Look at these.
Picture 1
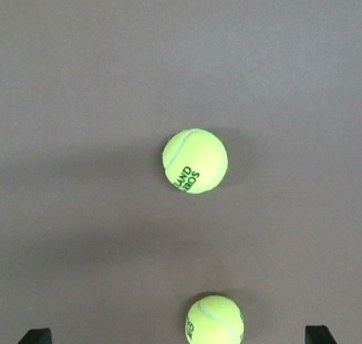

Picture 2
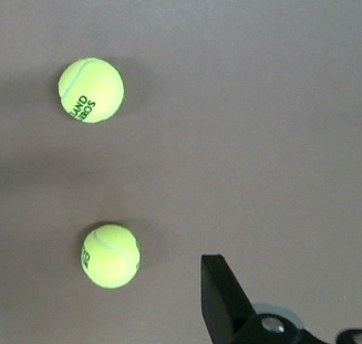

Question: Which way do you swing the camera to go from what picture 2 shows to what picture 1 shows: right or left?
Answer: left

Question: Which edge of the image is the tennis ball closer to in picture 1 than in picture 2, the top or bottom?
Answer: bottom

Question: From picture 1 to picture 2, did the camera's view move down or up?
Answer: down

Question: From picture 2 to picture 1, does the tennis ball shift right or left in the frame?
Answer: right

